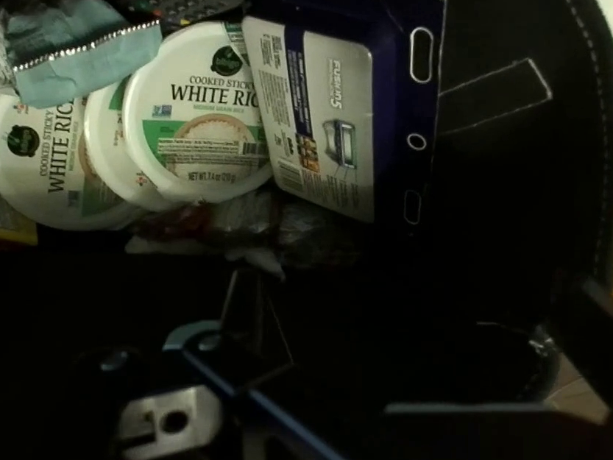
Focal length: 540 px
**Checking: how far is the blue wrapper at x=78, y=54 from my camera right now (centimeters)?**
The blue wrapper at x=78, y=54 sits about 30.3 cm away.

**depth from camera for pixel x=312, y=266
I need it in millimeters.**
Its depth is about 442 mm.

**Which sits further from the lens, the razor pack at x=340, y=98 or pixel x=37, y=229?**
My answer is pixel x=37, y=229.

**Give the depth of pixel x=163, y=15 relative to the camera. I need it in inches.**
Approximately 12.9 in.

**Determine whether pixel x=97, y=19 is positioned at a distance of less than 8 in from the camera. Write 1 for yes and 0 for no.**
0

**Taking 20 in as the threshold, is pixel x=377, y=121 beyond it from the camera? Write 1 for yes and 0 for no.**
0

